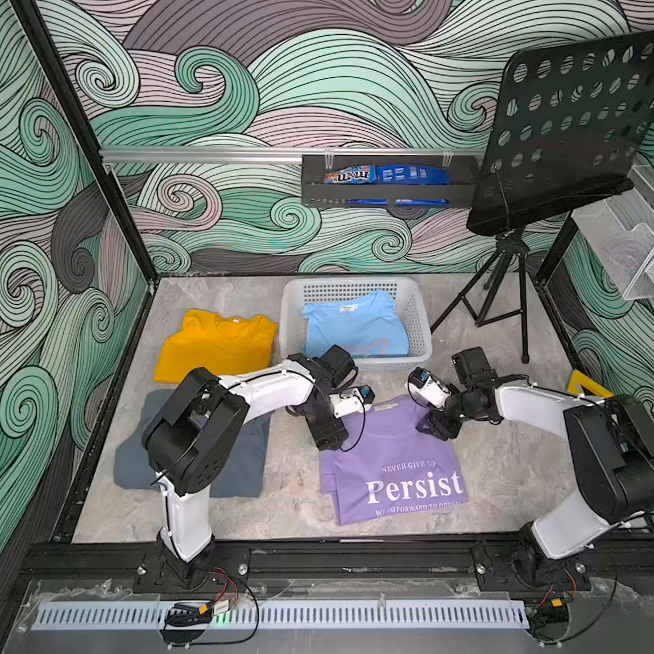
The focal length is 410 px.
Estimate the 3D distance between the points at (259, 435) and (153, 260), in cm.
66.2
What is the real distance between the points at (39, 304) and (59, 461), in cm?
33.1
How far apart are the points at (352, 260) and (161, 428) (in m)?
0.837
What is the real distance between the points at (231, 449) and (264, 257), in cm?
78.9
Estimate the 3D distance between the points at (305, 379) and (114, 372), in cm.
67.3
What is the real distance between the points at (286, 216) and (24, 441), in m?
0.763
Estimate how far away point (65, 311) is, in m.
0.878
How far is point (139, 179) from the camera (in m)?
1.040
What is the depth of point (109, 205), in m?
1.053
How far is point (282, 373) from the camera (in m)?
0.626
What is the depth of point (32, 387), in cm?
77.6
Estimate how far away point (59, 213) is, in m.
0.860
